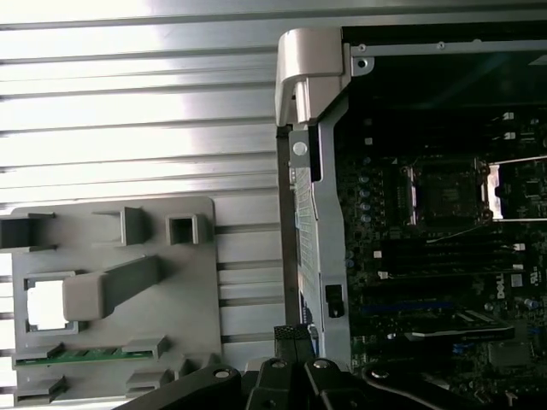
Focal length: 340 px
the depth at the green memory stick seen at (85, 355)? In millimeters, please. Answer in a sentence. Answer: Looking through the camera, the green memory stick seen at (85, 355) is about 342 millimeters away.
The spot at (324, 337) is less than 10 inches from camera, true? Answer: Yep
